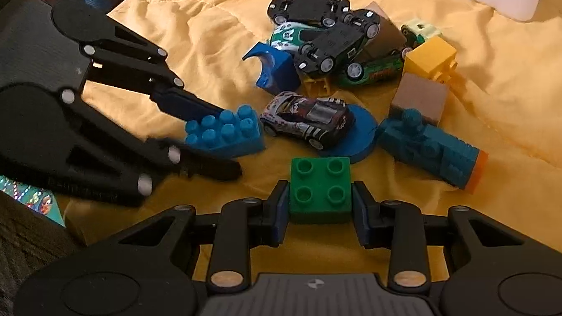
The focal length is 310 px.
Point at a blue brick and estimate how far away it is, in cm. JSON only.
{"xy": [224, 133], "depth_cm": 17.6}
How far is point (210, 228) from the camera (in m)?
0.09
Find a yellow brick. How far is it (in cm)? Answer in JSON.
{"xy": [431, 58], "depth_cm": 18.0}
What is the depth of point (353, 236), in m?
0.14
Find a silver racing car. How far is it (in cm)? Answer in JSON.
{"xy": [308, 119], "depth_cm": 17.3}
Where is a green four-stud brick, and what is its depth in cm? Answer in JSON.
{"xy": [320, 188], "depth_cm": 13.9}
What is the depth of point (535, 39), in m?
0.23
